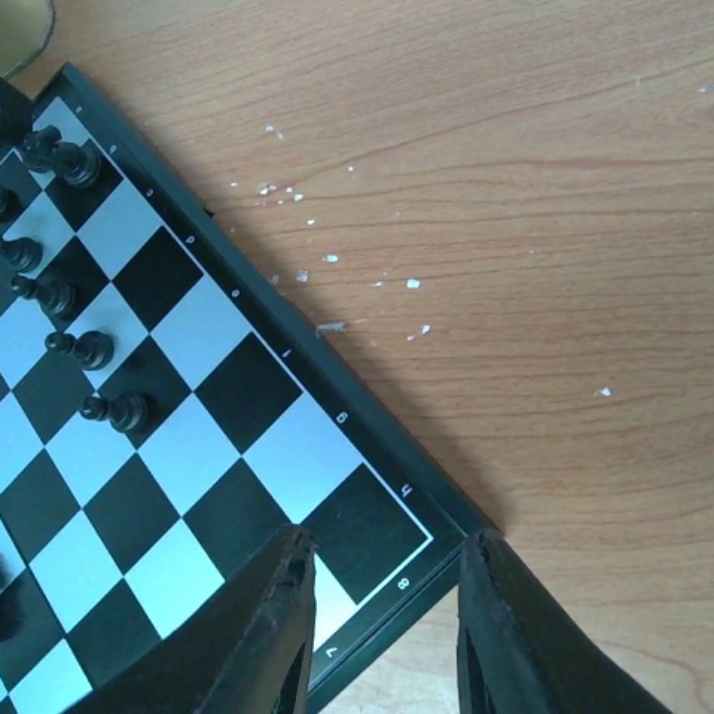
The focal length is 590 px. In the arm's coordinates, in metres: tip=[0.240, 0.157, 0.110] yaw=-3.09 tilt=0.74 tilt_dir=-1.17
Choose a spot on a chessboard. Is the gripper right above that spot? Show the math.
Chessboard: pixel (112, 528)
Where the gripper would land: (490, 513)
Offset right in the image ≈ -0.135 m
Offset up in the image ≈ -0.005 m
Image right, in the arm's axes = (cos(yaw), sin(yaw)) = (cos(-3.09), sin(-3.09)) = (-0.999, -0.052)
Image up, in the arm's axes = (-sin(yaw), cos(yaw)) = (0.052, -0.999)
Move = offset right · image right + offset up · image up = -0.135 · (-0.999, -0.052) + (-0.005) · (0.052, -0.999) = (0.135, 0.012) m
New position = tip + move = (0.240, 0.157) + (0.135, 0.012) = (0.375, 0.169) m
Distance to move = √(0.135² + 0.012²) = 0.136 m
Lined up (within 0.02 m)? 0.136 ≥ 0.02, so no
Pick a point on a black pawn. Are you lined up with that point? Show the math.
Black pawn: pixel (92, 348)
Where the gripper would land: (490, 513)
Offset right in the image ≈ -0.143 m
Offset up in the image ≈ 0.060 m
Image right, in the arm's axes = (cos(yaw), sin(yaw)) = (cos(-3.09), sin(-3.09)) = (-0.999, -0.052)
Image up, in the arm's axes = (-sin(yaw), cos(yaw)) = (0.052, -0.999)
Move = offset right · image right + offset up · image up = -0.143 · (-0.999, -0.052) + 0.060 · (0.052, -0.999) = (0.146, -0.053) m
New position = tip + move = (0.240, 0.157) + (0.146, -0.053) = (0.386, 0.104) m
Distance to move = √(0.146² + (-0.053)²) = 0.155 m
Lined up (within 0.02 m)? 0.155 ≥ 0.02, so no
